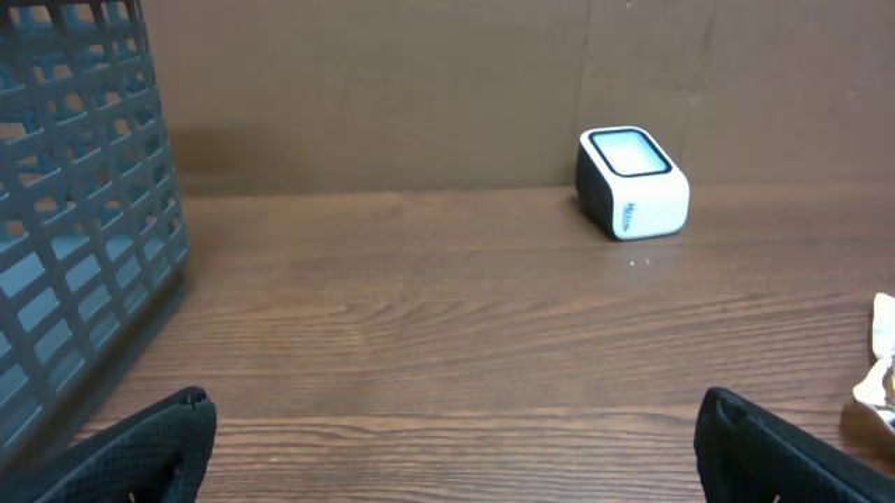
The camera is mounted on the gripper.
[INFO] L/R offset from the gripper to the white barcode scanner located at (632, 182): Right by 8 inches
[INFO] approach-axis distance from the jaw tips to the white barcode scanner located at (632, 182): 15 inches
